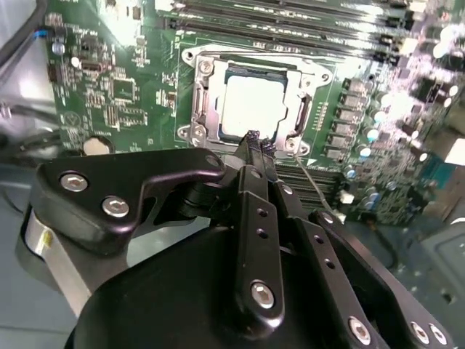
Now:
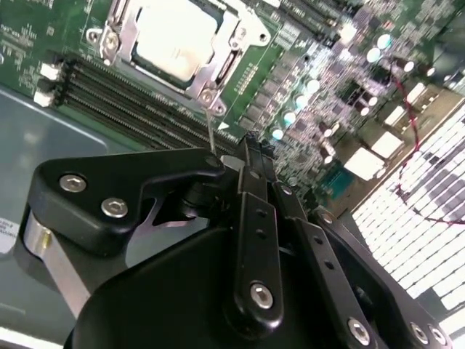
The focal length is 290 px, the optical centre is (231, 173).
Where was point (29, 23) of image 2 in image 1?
[134, 142]
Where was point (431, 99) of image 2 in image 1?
out of view
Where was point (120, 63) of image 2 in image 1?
[211, 144]
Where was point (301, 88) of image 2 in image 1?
[374, 104]
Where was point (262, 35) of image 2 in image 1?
[324, 75]
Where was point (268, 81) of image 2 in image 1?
[343, 111]
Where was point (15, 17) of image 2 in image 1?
[123, 141]
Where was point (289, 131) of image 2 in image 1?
[374, 144]
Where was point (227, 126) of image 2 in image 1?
[315, 160]
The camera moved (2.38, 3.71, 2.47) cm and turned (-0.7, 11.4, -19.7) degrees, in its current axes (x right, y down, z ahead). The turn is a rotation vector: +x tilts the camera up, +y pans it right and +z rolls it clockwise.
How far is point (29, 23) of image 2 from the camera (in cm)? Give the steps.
Match in image 1: (134, 142)
Lens distortion: small
Corrected for the turn = (134, 142) rotated by (0.7, -11.4, 19.7) degrees = (84, 91)
Parallax in y = 91 - 23 = 68 px
Pixels from centre = 91 - 173 = -82 px
Depth = (focal length * move down - pixels from centre * move ahead) / parallax = (290 * 3.71 - (-82) * 2.47) / 68 = (1075.9 - (-202.54)) / 68 = 1278.44 / 68 = 18.8 cm
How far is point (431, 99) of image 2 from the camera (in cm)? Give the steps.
Match in image 1: out of view, so can't triangulate
Depth by eye: about 18.6 cm
